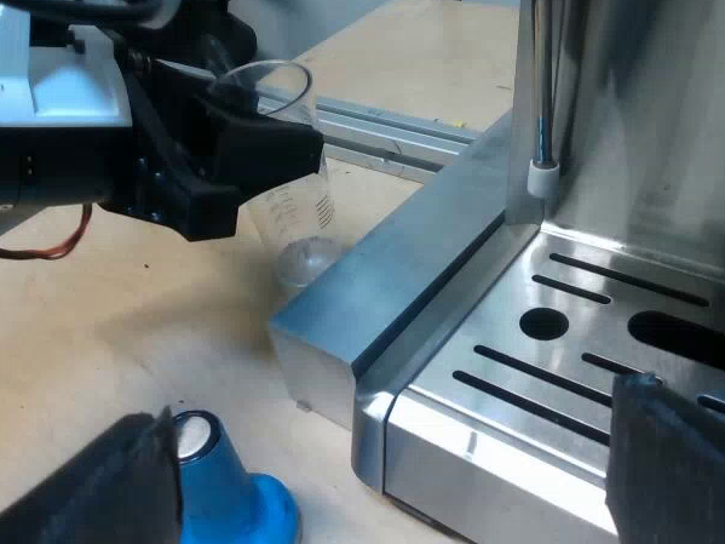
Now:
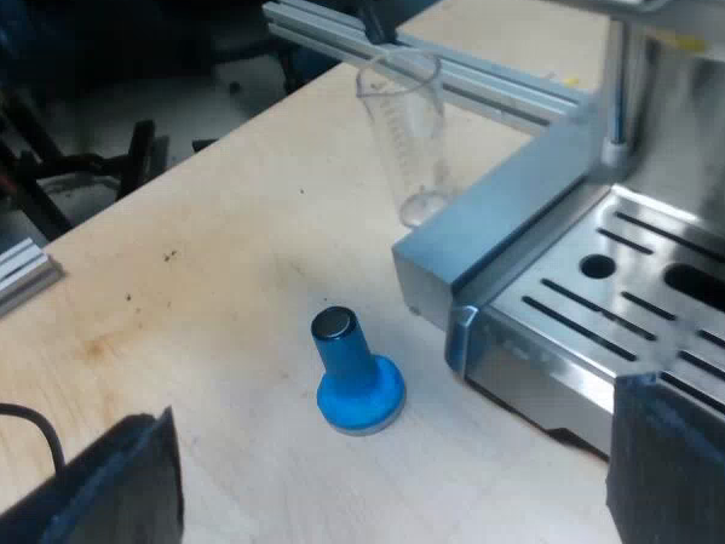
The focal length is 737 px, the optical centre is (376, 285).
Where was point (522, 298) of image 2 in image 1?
[452, 374]
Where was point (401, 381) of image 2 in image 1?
[294, 507]
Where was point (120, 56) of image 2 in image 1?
out of view
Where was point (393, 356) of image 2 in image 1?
[279, 472]
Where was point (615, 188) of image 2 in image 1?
[544, 225]
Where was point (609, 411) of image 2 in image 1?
[603, 527]
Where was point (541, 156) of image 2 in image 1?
[446, 198]
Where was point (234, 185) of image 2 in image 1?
[55, 265]
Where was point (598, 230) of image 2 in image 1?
[535, 278]
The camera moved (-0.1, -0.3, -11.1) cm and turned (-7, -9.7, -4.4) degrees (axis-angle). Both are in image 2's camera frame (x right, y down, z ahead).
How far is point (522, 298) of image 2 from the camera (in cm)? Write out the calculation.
Match in image 1: (452, 374)
Lens distortion: small
Without the rotation = (452, 374) rotated by (7, 9.7, 4.4) degrees = (577, 295)
Shift in x = 577 - 522 = 55 px
Pixels from centre = 577 - 376 = 201 px
Depth = (focal length * move right - pixels from centre * move ahead) / shift = (737 * (-0.1) - 201 * (-11.1)) / 55 = (-73.7 - (-2231.1)) / 55 = 2157.4 / 55 = 39.2 cm
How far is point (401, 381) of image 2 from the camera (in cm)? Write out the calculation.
Match in image 1: (294, 507)
Lens distortion: small
Without the rotation = (294, 507) rotated by (7, 9.7, 4.4) degrees = (407, 409)
Shift in y = 409 - 381 = 28 px
Pixels from centre = 409 - 285 = 124 px
Depth = (focal length * move down - pixels from centre * move ahead) / shift = (737 * (-0.3) - 124 * (-11.1)) / 28 = (-221.1 - (-1376.4)) / 28 = 1155.3 / 28 = 41.3 cm
